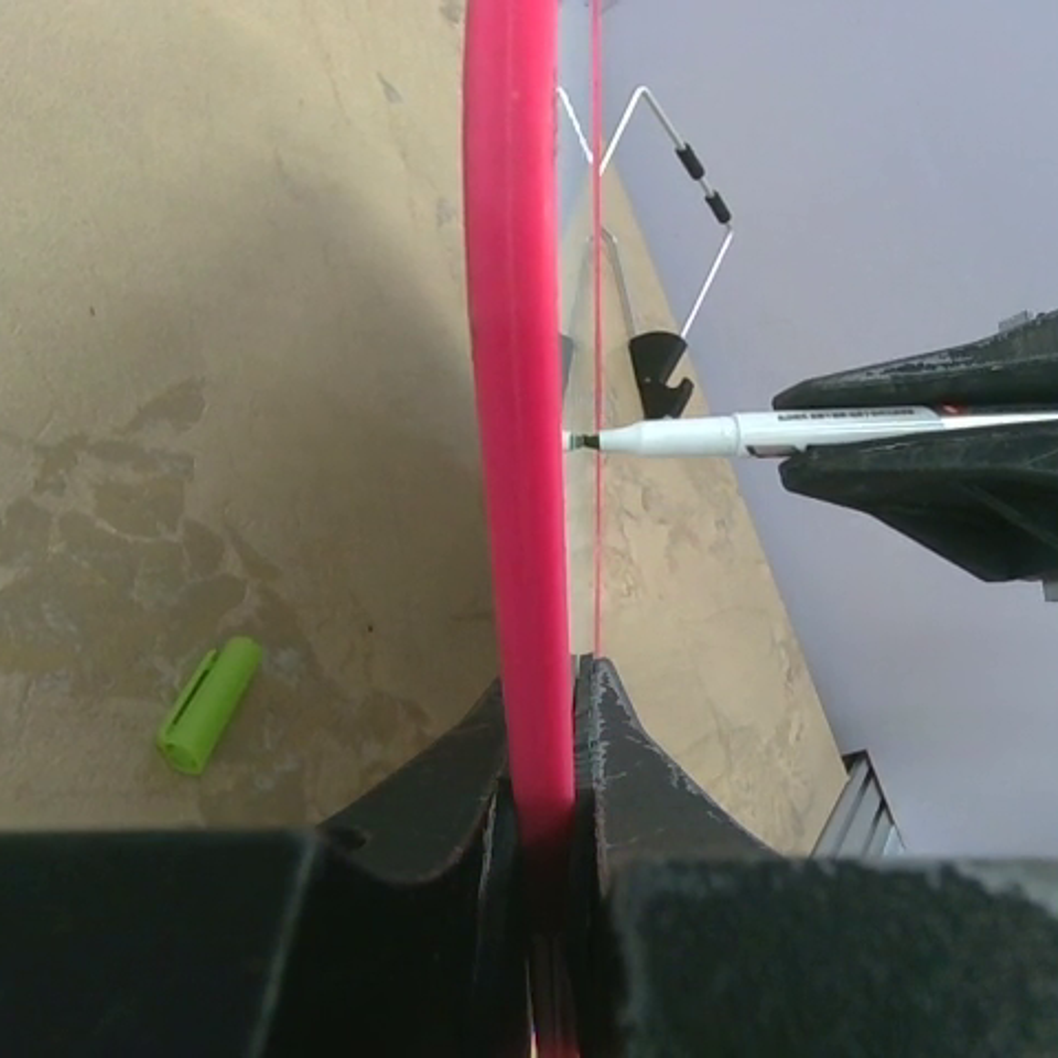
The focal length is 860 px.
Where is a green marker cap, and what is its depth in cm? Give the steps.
Position in the image: (188, 737)
Edge pixels: (172, 766), (242, 638)
Apparent size = √((242 − 172)² + (766 − 638)²) = 146 px
Actual size ≈ 4.2 cm
Depth = focal length × actual size ÷ apparent size = 860 × 4.2 ÷ 146 = 24.7 cm
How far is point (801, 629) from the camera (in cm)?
78.9
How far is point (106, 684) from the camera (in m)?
0.22
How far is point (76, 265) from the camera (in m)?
0.26
